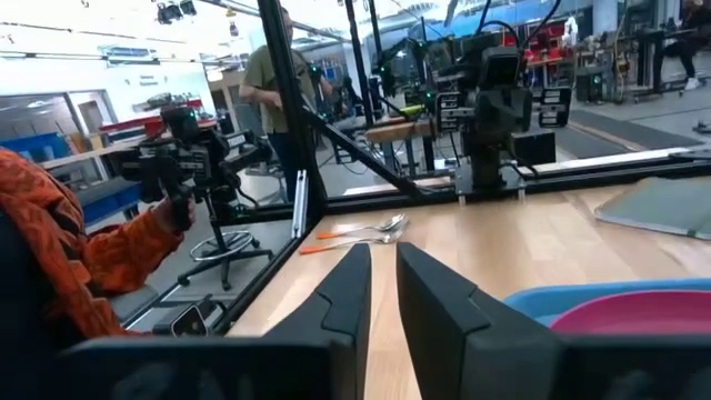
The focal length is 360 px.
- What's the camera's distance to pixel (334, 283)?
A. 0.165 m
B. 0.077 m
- B. 0.077 m
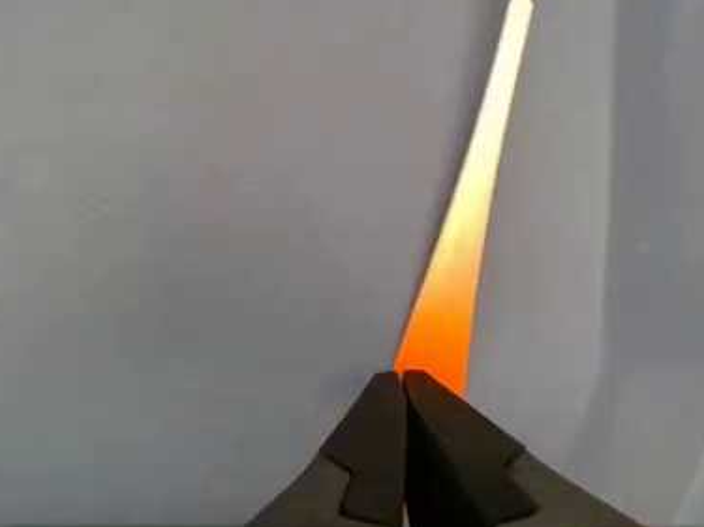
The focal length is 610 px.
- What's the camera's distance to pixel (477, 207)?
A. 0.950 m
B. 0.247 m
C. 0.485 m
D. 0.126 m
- D. 0.126 m
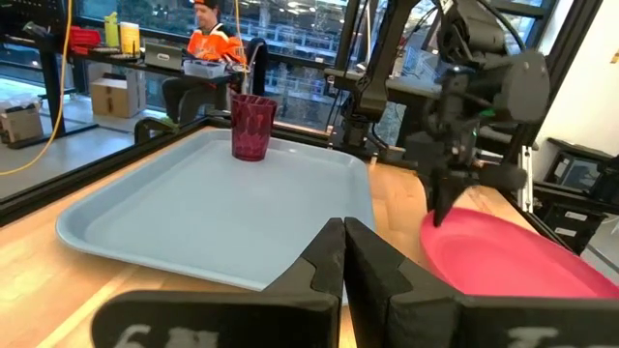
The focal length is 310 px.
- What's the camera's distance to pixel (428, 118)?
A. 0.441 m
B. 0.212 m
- A. 0.441 m
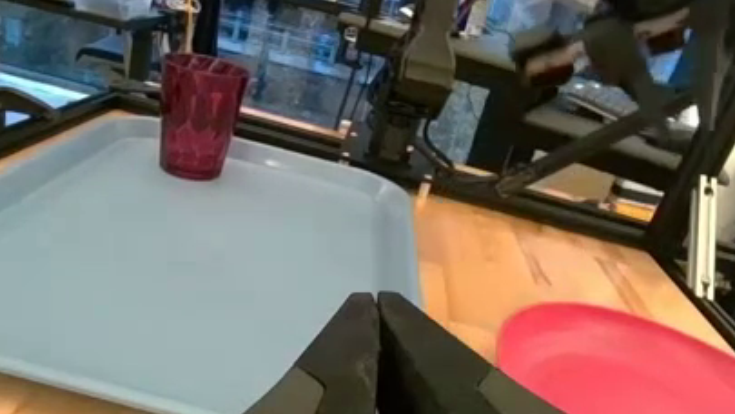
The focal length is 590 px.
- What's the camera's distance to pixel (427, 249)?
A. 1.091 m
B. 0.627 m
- B. 0.627 m
